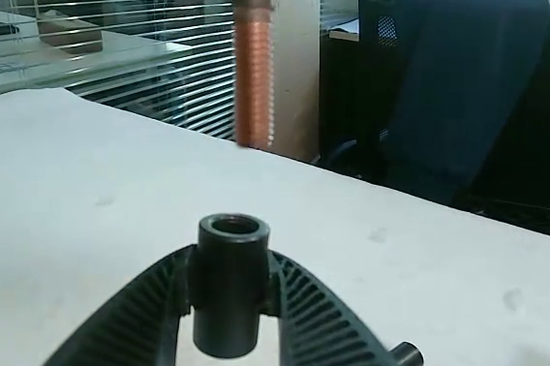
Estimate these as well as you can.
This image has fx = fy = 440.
Looking at the black sleeve, how wide is it? Reply in plain English. Answer: The physical width of the black sleeve comes out to 25 mm.
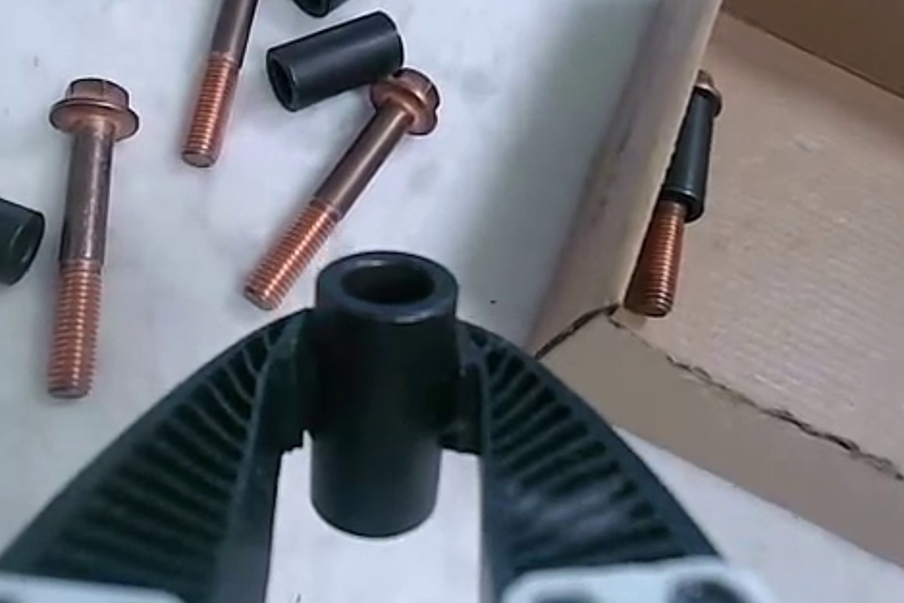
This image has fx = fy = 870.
Looking at the sleeve, how wide is it? Reply in plain English. Answer: The physical width of the sleeve comes out to 21 mm.
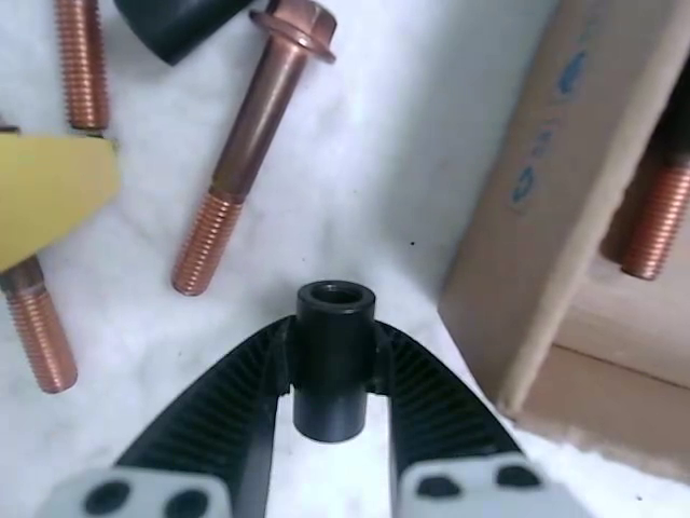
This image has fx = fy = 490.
Looking at the black cylindrical sleeve, how wide is it? Reply in plain English. Answer: The physical width of the black cylindrical sleeve comes out to 19 mm.
